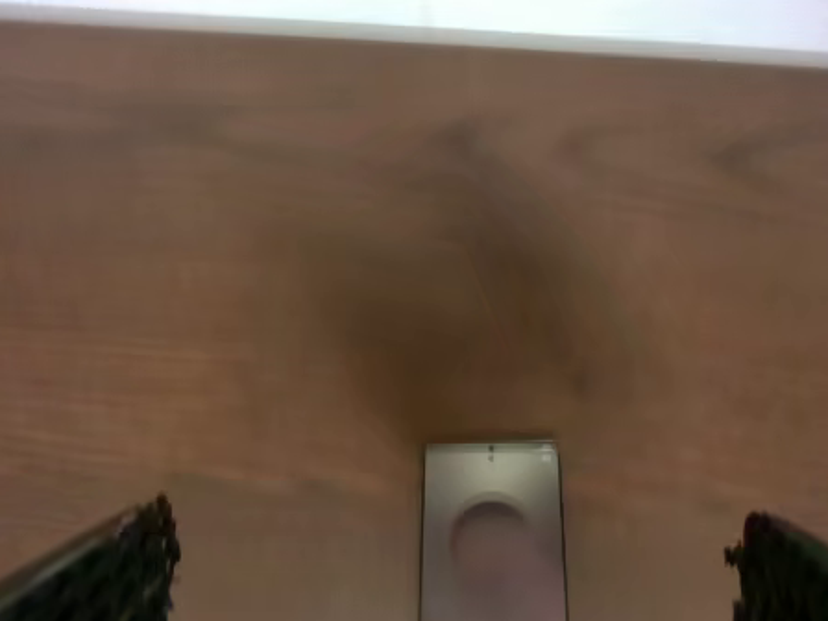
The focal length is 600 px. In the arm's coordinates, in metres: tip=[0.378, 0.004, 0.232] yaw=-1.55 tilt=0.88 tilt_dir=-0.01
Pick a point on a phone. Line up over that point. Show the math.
Phone: pixel (494, 551)
Spot straight below the gripper: (451, 584)
Error right in the picture ≈ 0.022 m
Error up in the picture ≈ 0.017 m
Picture right, in the arm's axes = (cos(yaw), sin(yaw)) = (cos(-1.55), sin(-1.55)) = (0.021, -1.000)
Picture up, in the arm's axes = (-sin(yaw), cos(yaw)) = (1.000, 0.021)
Move = error right · picture right + error up · picture up = 0.022 · (0.021, -1.000) + 0.017 · (1.000, 0.021) = (0.017, -0.022) m
Target = tip + move = (0.378, 0.004) + (0.017, -0.022) = (0.395, -0.018) m
Distance to move = √(0.017² + (-0.022)²) = 0.028 m
Lined up already (within 0.02 m)? 0.028 ≥ 0.02, so no
